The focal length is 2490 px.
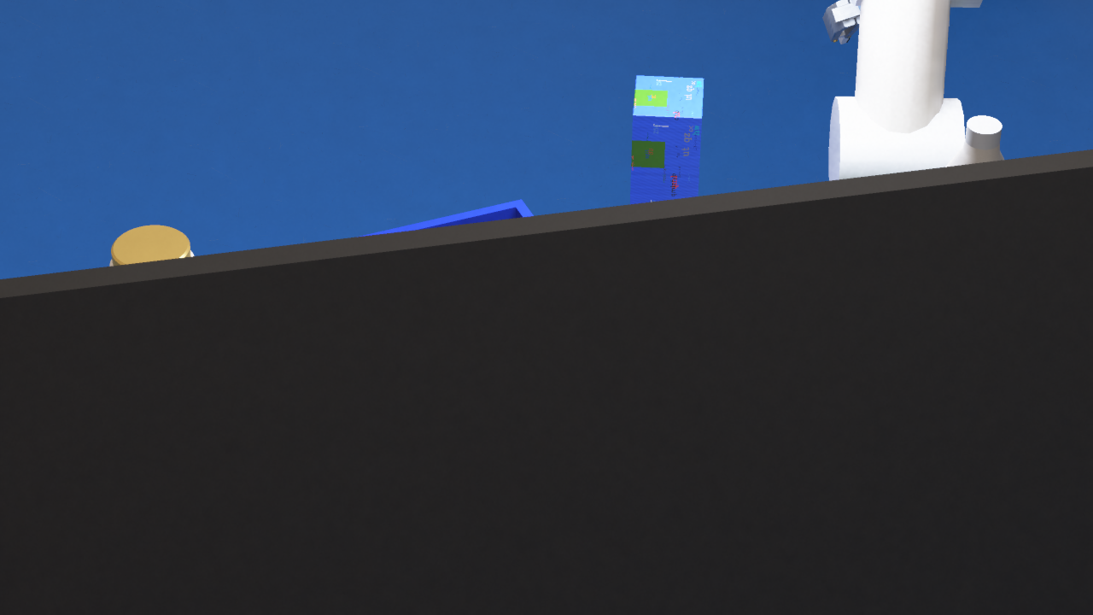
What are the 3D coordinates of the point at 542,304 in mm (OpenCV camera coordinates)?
(-3, -2, 1630)

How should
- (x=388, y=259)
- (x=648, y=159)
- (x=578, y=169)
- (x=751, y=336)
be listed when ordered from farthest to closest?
(x=578, y=169) → (x=648, y=159) → (x=751, y=336) → (x=388, y=259)

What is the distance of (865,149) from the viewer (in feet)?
7.63

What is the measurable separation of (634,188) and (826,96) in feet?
6.17

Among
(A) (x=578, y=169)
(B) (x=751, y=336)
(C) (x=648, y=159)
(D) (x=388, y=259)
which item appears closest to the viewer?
(D) (x=388, y=259)

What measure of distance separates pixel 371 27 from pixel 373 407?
9.212 ft

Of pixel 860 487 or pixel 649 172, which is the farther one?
pixel 649 172

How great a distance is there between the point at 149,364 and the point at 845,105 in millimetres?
956

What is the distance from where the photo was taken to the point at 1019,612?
190.3 cm

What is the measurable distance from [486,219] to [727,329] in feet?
2.40

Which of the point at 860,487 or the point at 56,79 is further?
the point at 56,79

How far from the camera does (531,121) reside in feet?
13.61

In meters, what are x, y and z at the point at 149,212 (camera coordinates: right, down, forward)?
(-0.627, -0.150, 3.927)

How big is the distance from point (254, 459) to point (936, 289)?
1.558 feet

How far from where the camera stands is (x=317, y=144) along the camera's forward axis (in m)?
4.09

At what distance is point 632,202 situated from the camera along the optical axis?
2.40m

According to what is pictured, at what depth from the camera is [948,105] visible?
234.9 cm

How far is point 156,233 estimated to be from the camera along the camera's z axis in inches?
92.88

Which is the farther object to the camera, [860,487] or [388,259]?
[860,487]

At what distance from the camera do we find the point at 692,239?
162.5 cm

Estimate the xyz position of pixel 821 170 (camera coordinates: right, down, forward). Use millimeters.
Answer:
(446, -222, 4035)

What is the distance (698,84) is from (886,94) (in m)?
0.19

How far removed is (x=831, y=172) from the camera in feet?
7.89
